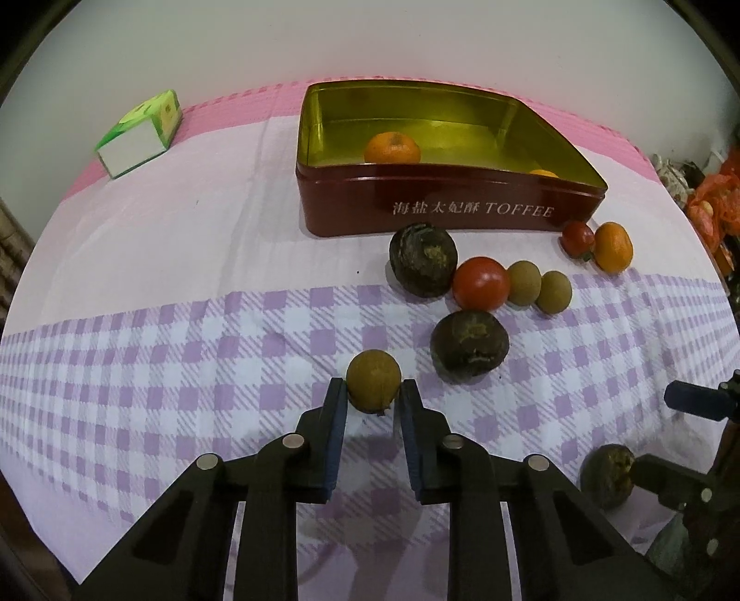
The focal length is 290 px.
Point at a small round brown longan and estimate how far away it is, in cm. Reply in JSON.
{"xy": [373, 372], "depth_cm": 11.4}
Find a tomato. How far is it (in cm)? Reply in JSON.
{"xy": [481, 285], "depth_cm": 13.1}
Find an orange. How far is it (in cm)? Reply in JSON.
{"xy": [391, 147], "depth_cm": 17.2}
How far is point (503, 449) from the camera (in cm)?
11.6
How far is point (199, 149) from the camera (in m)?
0.234
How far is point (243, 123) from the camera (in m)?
0.259
